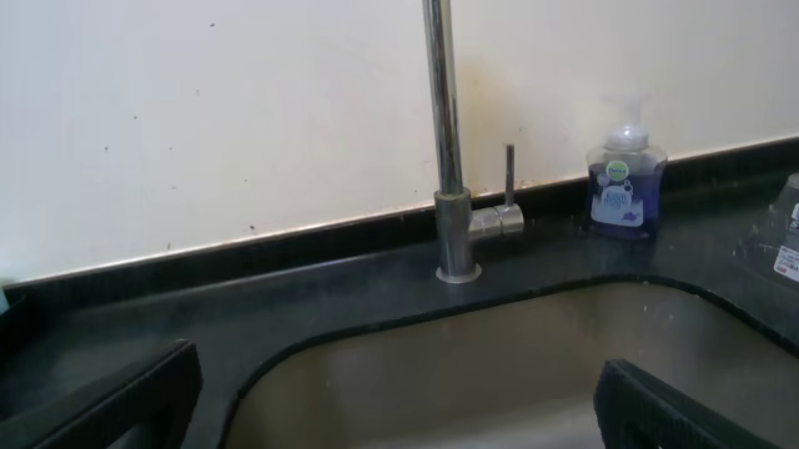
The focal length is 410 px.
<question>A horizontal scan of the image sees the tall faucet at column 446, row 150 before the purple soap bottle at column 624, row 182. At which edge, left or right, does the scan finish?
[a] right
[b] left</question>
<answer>[a] right</answer>
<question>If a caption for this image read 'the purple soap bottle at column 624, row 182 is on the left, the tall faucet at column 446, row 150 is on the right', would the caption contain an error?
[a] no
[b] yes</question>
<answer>[b] yes</answer>
